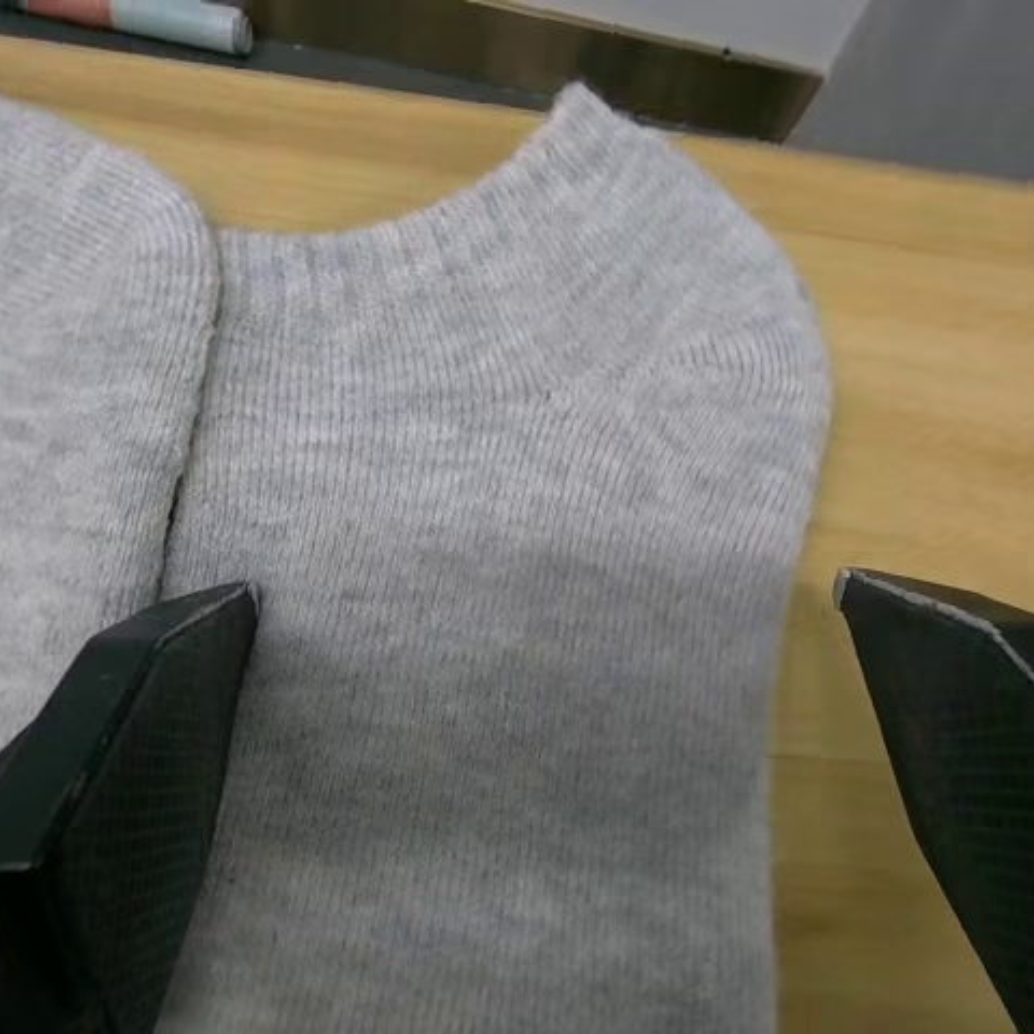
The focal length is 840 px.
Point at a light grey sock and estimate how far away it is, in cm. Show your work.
Pixel: (511, 431)
Endpoints: (169, 560), (793, 563)
Size in pixels = sqrt((793 - 169)**2 + (563 - 560)**2) = 624 px
Real size ~ 7.4 cm
Depth = focal length * real size / size in pixels = 840 * 7.4 / 624 = 10.0 cm
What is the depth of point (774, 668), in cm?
9.7
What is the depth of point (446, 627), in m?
0.10
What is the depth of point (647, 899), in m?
0.09
